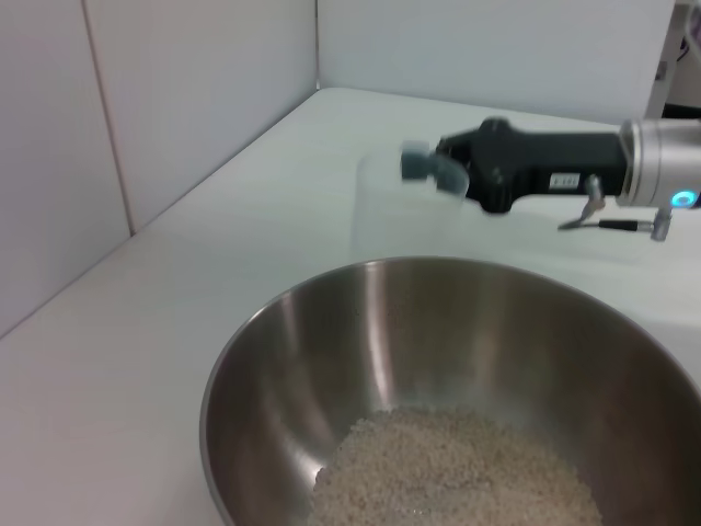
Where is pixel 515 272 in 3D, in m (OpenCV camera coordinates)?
(0.096, 0.004, 0.373)

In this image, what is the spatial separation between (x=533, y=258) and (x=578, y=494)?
23.6 centimetres

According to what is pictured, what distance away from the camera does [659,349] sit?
319mm

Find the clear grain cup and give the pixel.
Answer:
[397, 207]

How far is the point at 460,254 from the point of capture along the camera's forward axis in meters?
0.548

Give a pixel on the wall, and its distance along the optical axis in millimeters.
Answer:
[165,100], 573 millimeters

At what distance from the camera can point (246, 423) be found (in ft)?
1.071

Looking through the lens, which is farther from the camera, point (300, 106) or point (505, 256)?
point (300, 106)

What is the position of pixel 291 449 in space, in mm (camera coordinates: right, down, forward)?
(-27, 97, 353)

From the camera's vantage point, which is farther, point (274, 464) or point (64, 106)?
point (64, 106)

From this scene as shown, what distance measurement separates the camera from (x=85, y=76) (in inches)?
18.90

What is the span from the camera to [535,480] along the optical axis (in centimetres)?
35.7

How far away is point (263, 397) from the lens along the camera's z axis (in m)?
0.341

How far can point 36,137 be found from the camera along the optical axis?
0.451 metres

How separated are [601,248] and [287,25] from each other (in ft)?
1.396

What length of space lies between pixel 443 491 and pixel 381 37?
23.62 inches

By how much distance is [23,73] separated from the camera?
429mm

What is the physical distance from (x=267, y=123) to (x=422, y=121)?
0.178 metres

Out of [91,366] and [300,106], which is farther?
[300,106]
